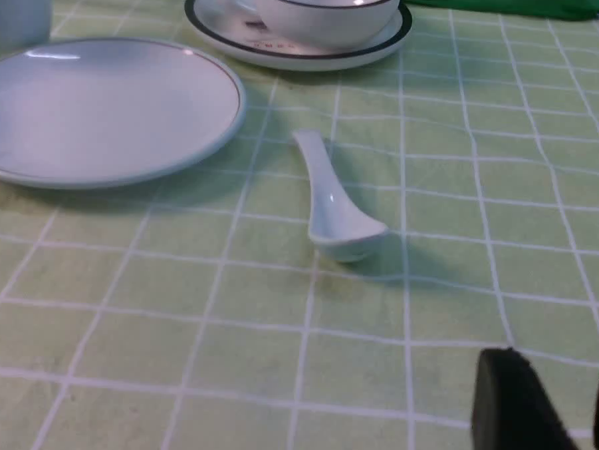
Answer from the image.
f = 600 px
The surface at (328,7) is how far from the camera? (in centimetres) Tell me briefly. Measured from the camera, the surface at (328,7) is 42.2 centimetres away.
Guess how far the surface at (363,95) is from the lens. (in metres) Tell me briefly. The range from the camera to the surface at (363,95) is 0.457 metres.
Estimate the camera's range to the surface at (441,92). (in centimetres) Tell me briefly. The surface at (441,92) sits 46.7 centimetres from the camera.
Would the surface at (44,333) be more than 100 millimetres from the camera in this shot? yes
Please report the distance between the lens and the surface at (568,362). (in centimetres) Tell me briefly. Looking through the camera, the surface at (568,362) is about 27.4 centimetres away.
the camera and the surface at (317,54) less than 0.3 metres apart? no
